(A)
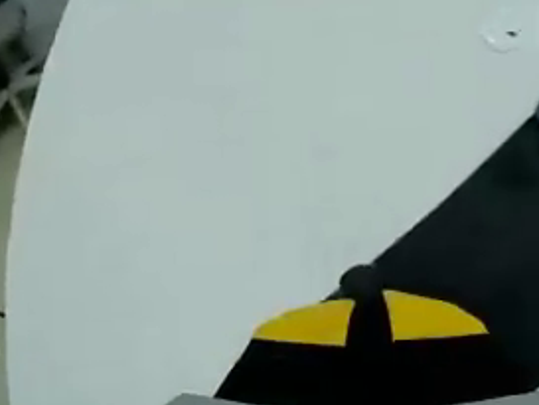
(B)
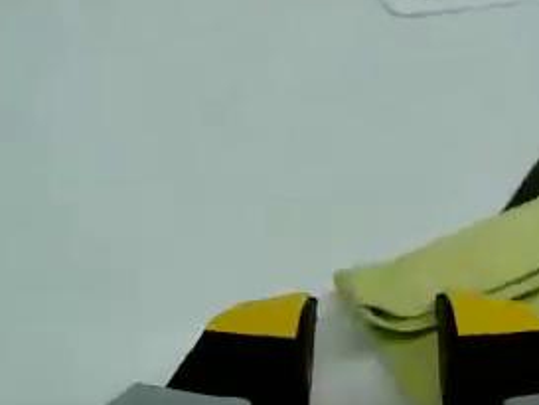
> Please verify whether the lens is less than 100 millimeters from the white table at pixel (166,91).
Nope.
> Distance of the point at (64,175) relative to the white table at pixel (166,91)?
I get 71 millimeters.
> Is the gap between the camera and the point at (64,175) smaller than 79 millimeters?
Nope.
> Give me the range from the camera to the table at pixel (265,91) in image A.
Roughly 340 millimeters from the viewpoint.
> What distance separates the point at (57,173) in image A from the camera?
That's 333 millimeters.
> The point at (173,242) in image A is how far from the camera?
It's roughly 274 millimeters from the lens.
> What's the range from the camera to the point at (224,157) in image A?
Approximately 307 millimeters.
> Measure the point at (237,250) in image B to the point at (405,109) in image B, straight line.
Roughly 107 millimeters.
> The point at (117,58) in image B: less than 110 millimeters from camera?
Nope.
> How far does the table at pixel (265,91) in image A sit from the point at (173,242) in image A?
Somewhere around 148 millimeters.
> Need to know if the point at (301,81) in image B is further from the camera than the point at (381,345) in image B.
Yep.
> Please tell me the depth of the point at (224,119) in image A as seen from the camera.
330 millimeters or so.
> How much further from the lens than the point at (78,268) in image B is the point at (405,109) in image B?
By about 31 millimeters.
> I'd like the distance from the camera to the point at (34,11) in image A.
1847 millimeters or so.
